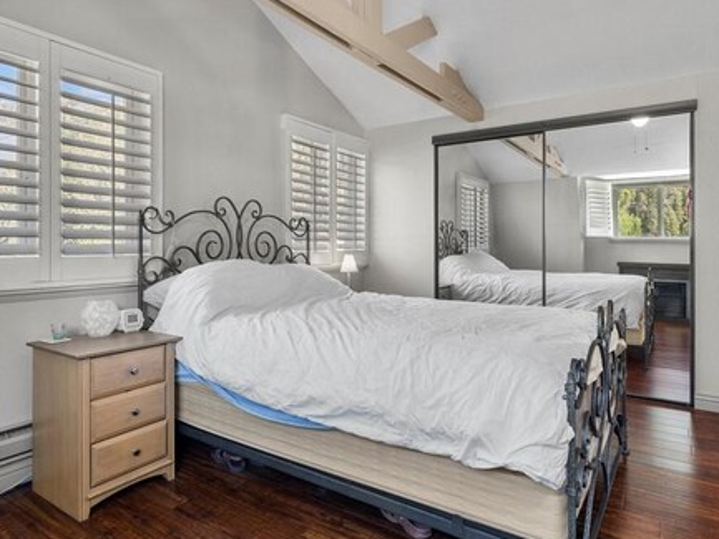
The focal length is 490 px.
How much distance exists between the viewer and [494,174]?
15.0 ft

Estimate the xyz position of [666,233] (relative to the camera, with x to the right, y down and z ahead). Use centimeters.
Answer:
(227, -28, 401)

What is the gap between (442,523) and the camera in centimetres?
187

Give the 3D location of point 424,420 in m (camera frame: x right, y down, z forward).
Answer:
(0.22, 0.54, 1.82)

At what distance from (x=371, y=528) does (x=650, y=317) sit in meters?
3.05

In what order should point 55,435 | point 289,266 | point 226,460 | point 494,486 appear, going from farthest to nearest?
point 289,266
point 226,460
point 55,435
point 494,486

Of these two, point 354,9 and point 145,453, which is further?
point 354,9

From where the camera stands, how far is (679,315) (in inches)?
158

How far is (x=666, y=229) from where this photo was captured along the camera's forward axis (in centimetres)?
401

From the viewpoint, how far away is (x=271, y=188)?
13.1 feet

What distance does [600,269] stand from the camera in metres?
4.22

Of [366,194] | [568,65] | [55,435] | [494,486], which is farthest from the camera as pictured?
[366,194]

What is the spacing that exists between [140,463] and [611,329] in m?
2.22

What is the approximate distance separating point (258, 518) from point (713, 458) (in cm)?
252

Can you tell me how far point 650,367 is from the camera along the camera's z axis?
4.22 meters

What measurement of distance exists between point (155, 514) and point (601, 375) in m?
1.93

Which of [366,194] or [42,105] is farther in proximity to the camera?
[366,194]

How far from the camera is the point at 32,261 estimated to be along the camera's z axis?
2.29 metres

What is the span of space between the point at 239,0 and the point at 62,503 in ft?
11.5

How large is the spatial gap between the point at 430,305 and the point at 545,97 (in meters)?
2.29

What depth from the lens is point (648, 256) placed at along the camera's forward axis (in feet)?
13.4

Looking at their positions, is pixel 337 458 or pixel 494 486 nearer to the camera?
pixel 494 486

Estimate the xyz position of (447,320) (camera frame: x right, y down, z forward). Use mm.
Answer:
(421, 252, 2535)
